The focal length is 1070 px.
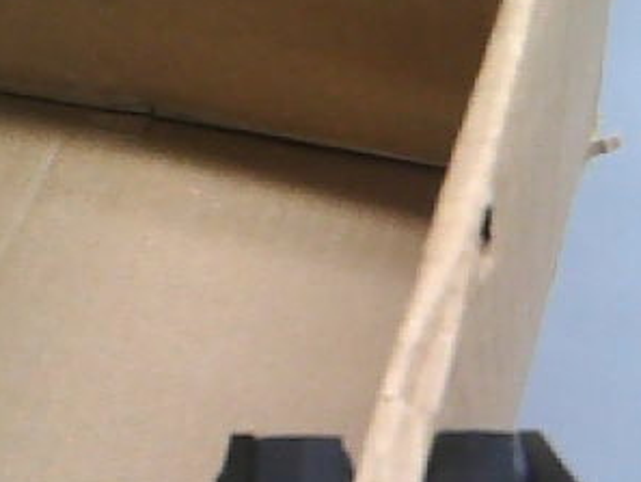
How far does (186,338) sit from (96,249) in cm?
4.6

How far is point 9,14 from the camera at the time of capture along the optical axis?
0.37m

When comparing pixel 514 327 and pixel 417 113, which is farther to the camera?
pixel 417 113

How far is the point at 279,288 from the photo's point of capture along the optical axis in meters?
0.35

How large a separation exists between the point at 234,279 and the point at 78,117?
0.08m

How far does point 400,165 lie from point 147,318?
3.86 inches

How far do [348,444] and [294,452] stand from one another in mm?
231

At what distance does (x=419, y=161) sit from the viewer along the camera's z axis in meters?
0.36

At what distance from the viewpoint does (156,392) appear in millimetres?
326

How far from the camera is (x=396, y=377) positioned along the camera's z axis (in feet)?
0.38

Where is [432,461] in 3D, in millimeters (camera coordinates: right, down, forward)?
(11, 22, 107)

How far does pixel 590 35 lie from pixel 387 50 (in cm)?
10.4

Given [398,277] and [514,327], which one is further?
[398,277]

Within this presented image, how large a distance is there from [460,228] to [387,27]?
0.19 m

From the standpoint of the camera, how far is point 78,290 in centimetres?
34.3

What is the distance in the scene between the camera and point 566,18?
7.21 inches

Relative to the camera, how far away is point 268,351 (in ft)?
1.11

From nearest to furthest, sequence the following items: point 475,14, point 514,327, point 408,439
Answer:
point 408,439 → point 514,327 → point 475,14

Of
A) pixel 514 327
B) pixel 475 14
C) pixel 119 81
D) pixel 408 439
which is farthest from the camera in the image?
pixel 119 81

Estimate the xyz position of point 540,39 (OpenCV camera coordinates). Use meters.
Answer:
(0.033, -0.030, 0.157)

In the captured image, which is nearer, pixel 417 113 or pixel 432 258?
pixel 432 258

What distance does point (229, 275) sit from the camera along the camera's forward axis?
34.8 centimetres

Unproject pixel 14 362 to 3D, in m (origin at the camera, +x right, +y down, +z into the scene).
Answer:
(-0.092, 0.037, 0.330)
